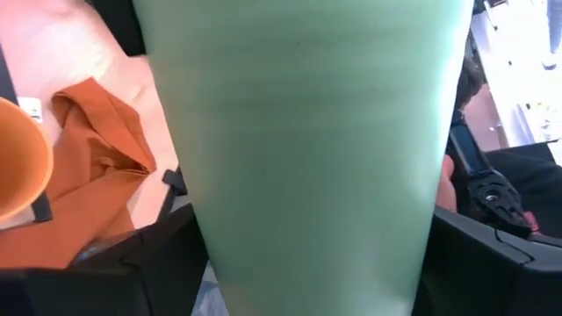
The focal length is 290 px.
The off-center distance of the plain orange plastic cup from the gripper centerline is eighteen centimetres to the left.
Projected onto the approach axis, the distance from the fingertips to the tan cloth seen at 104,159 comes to twenty-nine centimetres.
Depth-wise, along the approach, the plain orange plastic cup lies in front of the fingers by eight centimetres.
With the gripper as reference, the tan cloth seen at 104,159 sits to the left.
